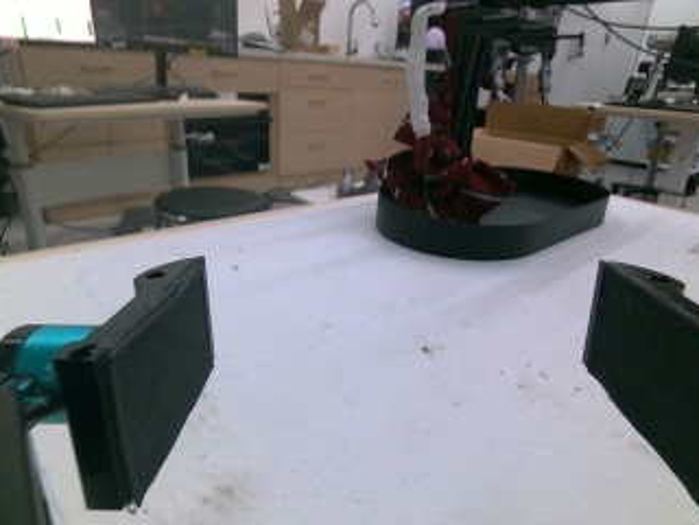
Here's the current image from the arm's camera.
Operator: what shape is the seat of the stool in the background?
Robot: The stool's seat is round.
Operator: Can you tell if the spot at pixel column 400, row 337 is more than 40 cm away from the camera?
Robot: no
Operator: How far back from the spot at pixel column 684, row 432 is the tray located at column 545, row 224 along the optical axis? Measure in cm. Roughly is fine.
Robot: 32 cm
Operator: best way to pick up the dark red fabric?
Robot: pinch a raised fold, lift gently
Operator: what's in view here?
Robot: A gripper's two black fingers over a white tabletop, with dark red striped fabric at a black tray and a lab with desks, drawers and a cardboard box behind.
Operator: Can you tell how far the spot at pixel column 258, row 44 is from the camera? Measure in cm. Roughly is fine.
Robot: 285 cm
Operator: distance camera the cloth located at column 442, row 173
Measure in cm. Roughly is fine.
Robot: 38 cm
